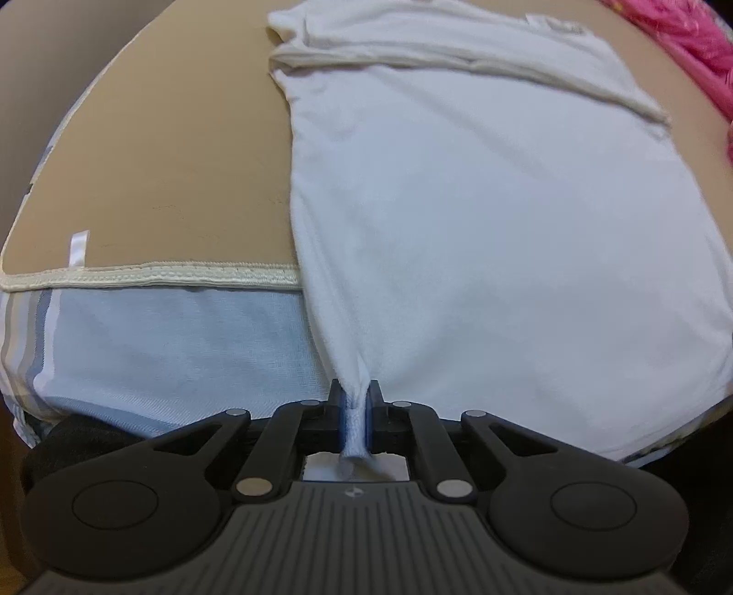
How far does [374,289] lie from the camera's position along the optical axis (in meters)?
0.202

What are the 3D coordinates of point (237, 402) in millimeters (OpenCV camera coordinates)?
(-71, 57, 186)

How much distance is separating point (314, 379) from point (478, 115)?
249mm

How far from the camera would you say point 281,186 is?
229 mm

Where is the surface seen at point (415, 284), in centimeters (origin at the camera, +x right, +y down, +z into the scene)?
(3.4, -1.3, 20.5)

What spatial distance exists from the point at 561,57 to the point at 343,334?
42.8cm

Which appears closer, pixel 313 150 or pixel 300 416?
pixel 300 416

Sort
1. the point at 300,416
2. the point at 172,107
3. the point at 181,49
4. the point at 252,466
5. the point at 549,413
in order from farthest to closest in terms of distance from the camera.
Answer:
the point at 181,49, the point at 172,107, the point at 549,413, the point at 300,416, the point at 252,466

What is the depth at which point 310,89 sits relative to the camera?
25.3 cm

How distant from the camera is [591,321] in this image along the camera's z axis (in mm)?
200

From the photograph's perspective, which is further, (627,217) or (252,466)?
(627,217)

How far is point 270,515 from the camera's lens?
5.2cm

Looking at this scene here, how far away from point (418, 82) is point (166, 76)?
29.5 cm

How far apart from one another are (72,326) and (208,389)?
13.6cm

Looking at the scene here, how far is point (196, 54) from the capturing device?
30.2cm

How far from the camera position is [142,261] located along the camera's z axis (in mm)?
211

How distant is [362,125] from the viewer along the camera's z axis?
0.240 metres

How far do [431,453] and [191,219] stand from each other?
22.6cm

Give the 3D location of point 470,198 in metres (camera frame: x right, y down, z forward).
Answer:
(0.079, -0.075, 0.223)

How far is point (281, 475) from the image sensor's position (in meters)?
0.064

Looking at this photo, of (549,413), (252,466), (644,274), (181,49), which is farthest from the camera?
(181,49)

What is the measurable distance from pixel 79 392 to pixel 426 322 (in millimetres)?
235

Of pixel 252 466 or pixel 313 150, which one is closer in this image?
pixel 252 466
